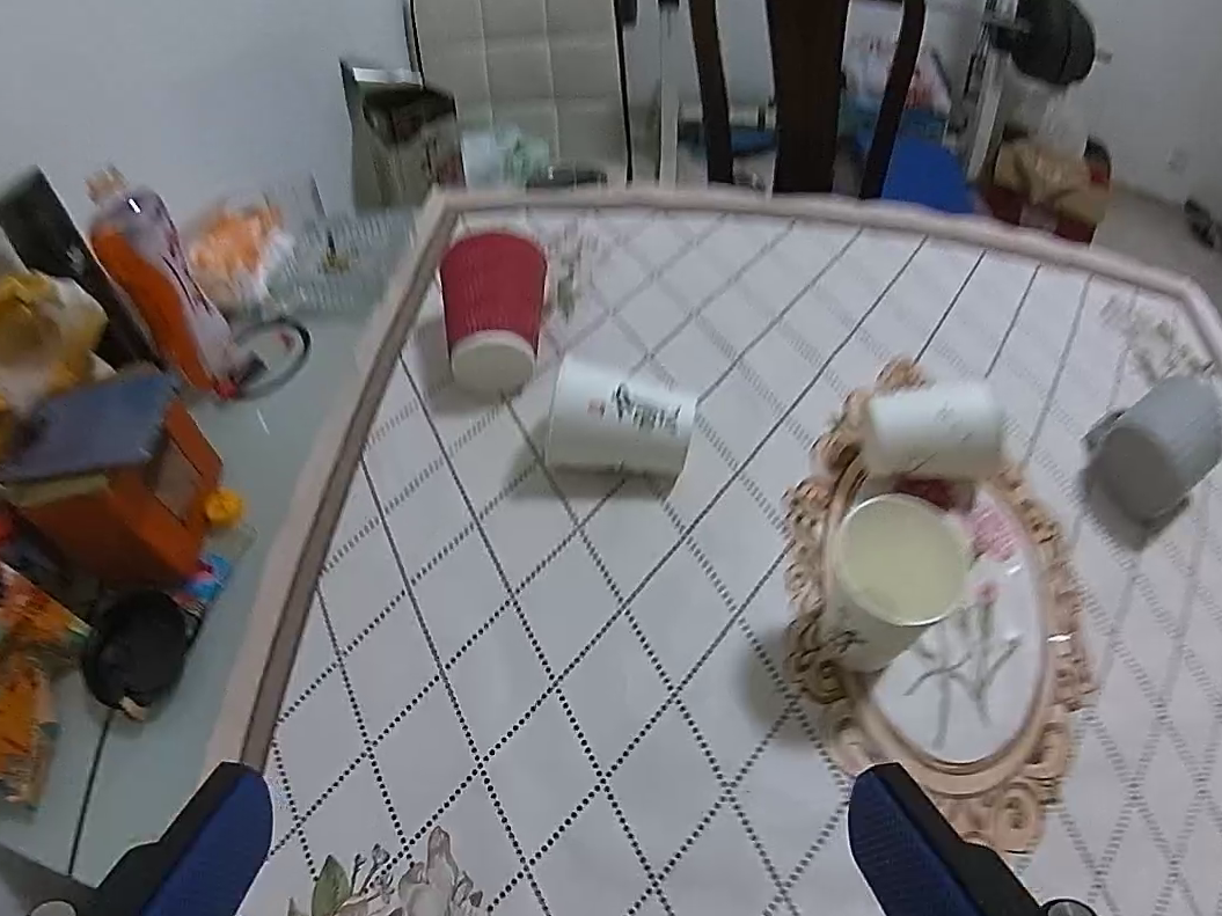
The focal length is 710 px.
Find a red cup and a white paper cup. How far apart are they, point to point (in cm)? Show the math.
Red cup: pixel (495, 269), depth ≈ 50.2 cm
White paper cup: pixel (894, 551), depth ≈ 33.6 cm
Offset in the image plane ≈ 30.7 cm
Depth offset = 50.2 − 33.6 = 16.6 cm
Straight-line distance = √(offset in the image plane² + depth offset²) = √(30.7² + 16.6²) = 34.9 cm
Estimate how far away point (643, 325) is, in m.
0.553
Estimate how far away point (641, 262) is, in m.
0.598
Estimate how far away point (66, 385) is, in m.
0.432
